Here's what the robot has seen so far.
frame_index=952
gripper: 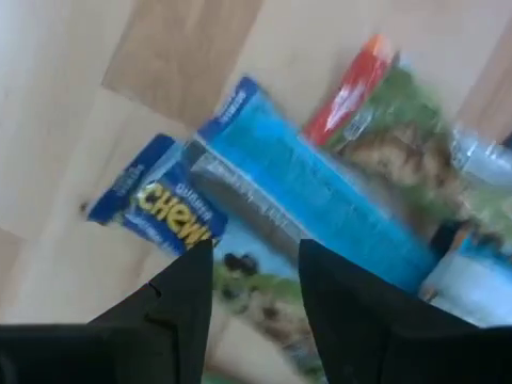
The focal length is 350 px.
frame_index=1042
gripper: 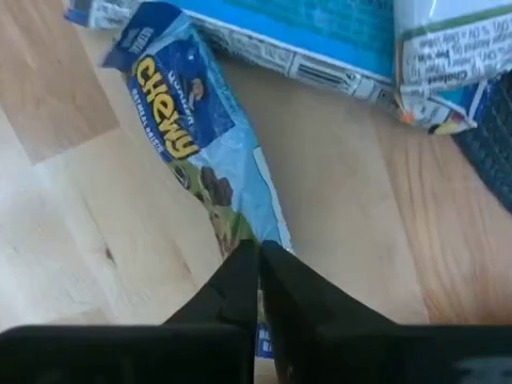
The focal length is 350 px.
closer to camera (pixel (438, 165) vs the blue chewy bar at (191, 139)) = the blue chewy bar at (191, 139)
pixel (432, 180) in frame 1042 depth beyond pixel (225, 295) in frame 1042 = 5.9 cm
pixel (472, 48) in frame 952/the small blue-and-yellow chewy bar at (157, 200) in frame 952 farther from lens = pixel (472, 48) in frame 952
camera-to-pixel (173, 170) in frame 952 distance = 11.9 cm
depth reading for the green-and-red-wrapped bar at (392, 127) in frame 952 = 12.5 cm
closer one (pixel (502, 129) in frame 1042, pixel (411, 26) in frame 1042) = pixel (411, 26) in frame 1042
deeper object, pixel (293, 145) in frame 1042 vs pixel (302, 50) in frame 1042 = pixel (293, 145) in frame 1042
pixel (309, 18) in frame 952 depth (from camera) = 13.6 cm
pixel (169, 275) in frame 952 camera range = 7.7 cm
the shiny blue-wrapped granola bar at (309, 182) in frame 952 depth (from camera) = 12.6 cm
